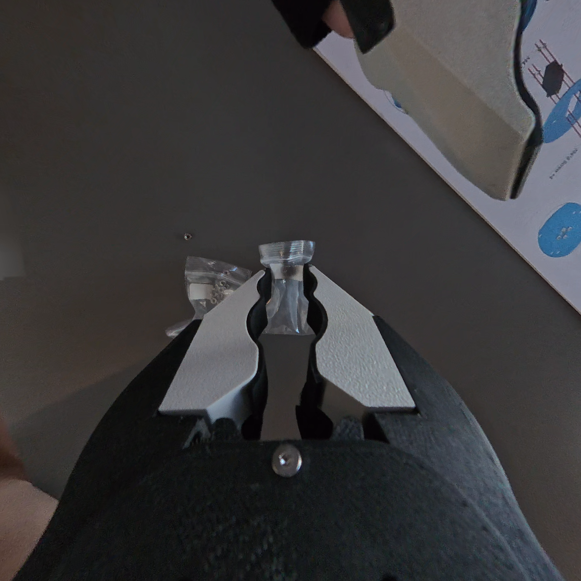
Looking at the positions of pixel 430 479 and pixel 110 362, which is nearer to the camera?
pixel 430 479

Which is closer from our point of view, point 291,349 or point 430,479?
point 430,479

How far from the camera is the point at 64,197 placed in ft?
0.464

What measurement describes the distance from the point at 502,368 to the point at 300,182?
8.24 inches

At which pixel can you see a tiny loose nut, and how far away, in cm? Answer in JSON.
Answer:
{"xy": [188, 235], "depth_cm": 15.2}

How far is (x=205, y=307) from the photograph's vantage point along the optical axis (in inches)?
6.22

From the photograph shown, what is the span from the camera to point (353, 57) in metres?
0.134

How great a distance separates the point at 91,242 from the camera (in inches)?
5.85

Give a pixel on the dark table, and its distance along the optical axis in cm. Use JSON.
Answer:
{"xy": [156, 125], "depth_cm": 13.6}

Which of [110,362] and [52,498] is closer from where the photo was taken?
[110,362]

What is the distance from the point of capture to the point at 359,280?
167 mm

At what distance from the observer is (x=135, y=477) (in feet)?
0.166

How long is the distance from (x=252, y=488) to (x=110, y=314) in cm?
16.1

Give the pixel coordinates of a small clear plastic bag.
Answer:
(284, 301)

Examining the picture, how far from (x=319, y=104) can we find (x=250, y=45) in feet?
0.150

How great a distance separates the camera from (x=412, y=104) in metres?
0.065

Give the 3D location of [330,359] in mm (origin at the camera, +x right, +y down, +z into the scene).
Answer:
(13, 22, 77)

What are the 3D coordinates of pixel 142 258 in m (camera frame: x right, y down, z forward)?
(-0.093, -0.020, 0.153)

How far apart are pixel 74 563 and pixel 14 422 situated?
0.717ft

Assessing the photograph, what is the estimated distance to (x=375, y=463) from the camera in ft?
0.163
